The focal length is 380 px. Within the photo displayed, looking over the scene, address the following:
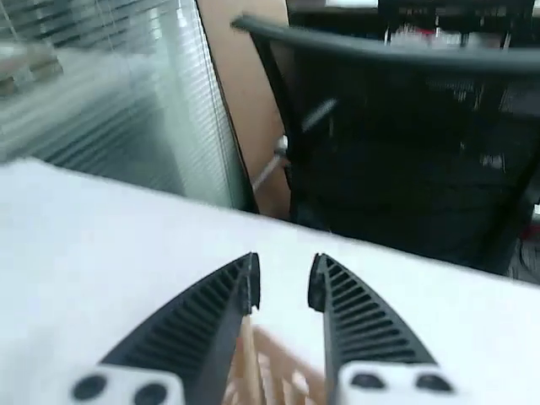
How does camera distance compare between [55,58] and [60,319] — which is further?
[55,58]

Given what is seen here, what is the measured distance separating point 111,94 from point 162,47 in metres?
0.181

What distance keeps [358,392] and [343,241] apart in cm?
38.3

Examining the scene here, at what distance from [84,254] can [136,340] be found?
16.71 inches

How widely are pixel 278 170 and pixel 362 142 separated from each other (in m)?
0.747

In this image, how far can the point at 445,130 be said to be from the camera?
52.5cm

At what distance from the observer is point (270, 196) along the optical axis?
1333 millimetres

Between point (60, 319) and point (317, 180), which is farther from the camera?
point (317, 180)

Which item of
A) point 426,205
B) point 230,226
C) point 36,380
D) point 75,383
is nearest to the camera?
point 75,383

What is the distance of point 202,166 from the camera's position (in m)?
1.154

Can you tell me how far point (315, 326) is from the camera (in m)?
0.367

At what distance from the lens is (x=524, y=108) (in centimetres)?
44.8

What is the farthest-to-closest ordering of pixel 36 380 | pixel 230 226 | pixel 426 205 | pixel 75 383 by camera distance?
pixel 426 205 > pixel 230 226 > pixel 36 380 > pixel 75 383

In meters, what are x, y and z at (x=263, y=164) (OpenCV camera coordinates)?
(-0.055, -0.132, 1.295)

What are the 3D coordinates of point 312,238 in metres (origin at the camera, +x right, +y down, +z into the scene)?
(0.040, 0.043, 0.456)

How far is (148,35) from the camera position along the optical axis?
2.947 feet

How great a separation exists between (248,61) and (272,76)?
0.550 metres

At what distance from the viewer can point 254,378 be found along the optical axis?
0.713 ft

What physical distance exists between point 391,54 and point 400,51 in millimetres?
10

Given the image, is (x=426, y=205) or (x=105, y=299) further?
(x=426, y=205)

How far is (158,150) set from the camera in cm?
99.9

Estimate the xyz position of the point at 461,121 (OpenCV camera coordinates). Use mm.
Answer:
(239, -108, 504)

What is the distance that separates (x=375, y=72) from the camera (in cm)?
48.7
